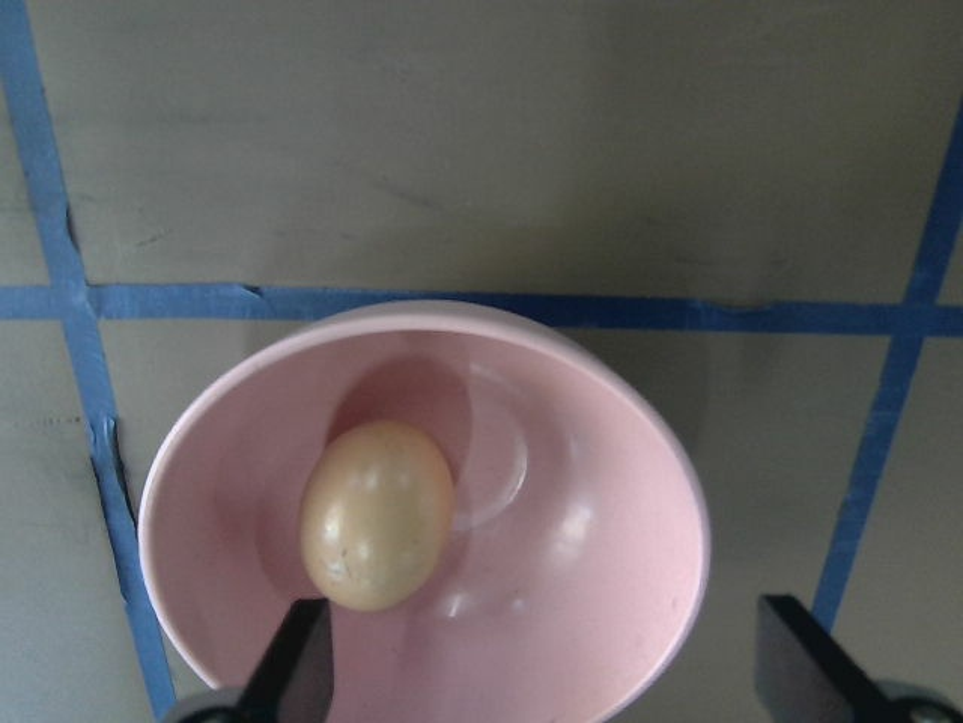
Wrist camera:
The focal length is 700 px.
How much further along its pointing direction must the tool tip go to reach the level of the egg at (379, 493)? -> 2.7 centimeters more.
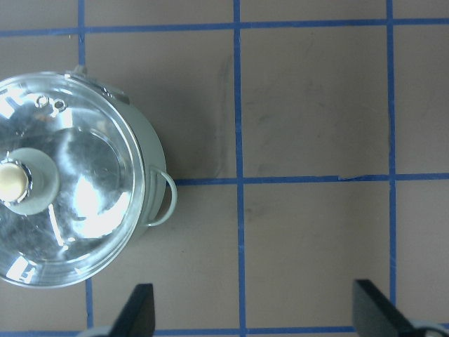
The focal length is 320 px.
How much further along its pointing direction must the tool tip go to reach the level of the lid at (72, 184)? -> 22.1 centimeters more.
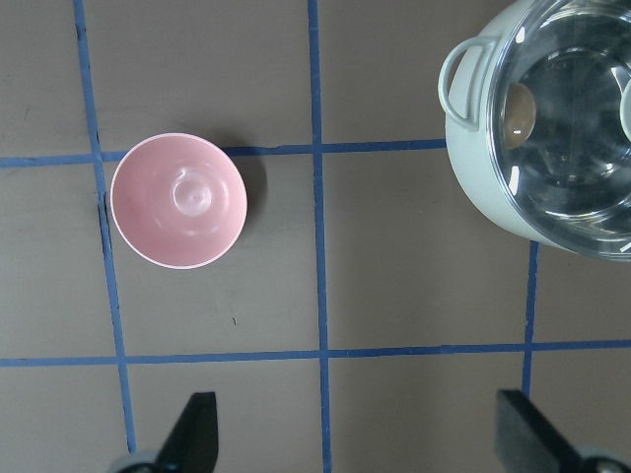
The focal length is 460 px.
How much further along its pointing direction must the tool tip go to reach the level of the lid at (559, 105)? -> 30.9 centimeters more.
